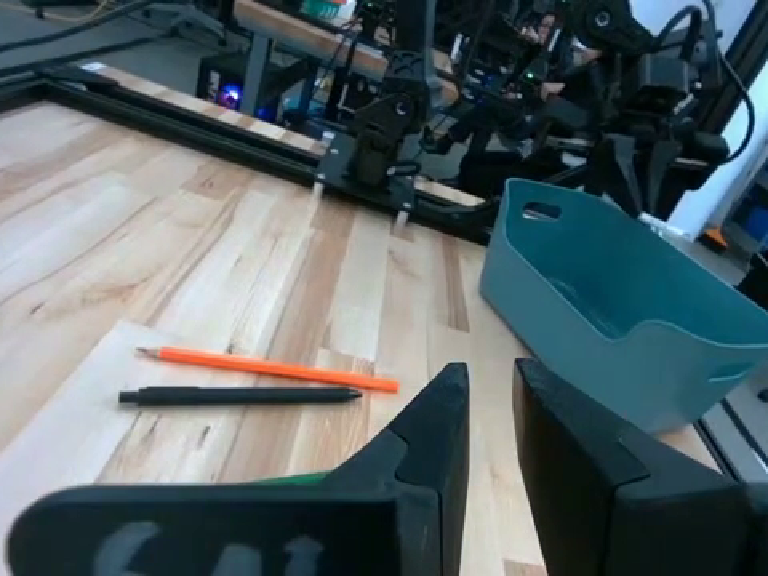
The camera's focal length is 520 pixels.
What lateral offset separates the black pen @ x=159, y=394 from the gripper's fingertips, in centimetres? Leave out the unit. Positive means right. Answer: -17.4
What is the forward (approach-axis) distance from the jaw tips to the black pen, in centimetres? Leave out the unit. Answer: 16.4
